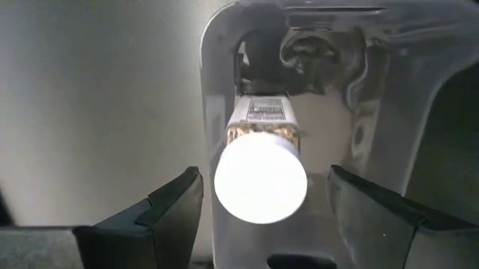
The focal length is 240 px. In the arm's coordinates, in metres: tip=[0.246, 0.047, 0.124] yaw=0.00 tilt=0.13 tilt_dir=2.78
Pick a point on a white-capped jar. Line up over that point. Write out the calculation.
White-capped jar: pixel (260, 177)
Spot straight below the gripper: (264, 173)
Gap right in the picture: about -0.002 m
Gap up in the picture: about -0.003 m
Picture right, in the arm's axes = (cos(yaw), sin(yaw)) = (cos(0.00), sin(0.00)) = (1.000, 0.000)
Picture up, in the arm's axes = (-sin(yaw), cos(yaw)) = (0.000, 1.000)
Move = gap right * picture right + gap up * picture up = -0.002 * (1.000, 0.000) + (-0.003) * (0.000, 1.000) = (-0.002, -0.003) m
New position = tip + move = (0.246, 0.047) + (-0.002, -0.003) = (0.244, 0.044) m
Distance to move = sqrt((-0.002)^2 + (-0.003)^2) = 0.004 m
Already lined up (within 0.02 m)? 0.004 < 0.02, so yes
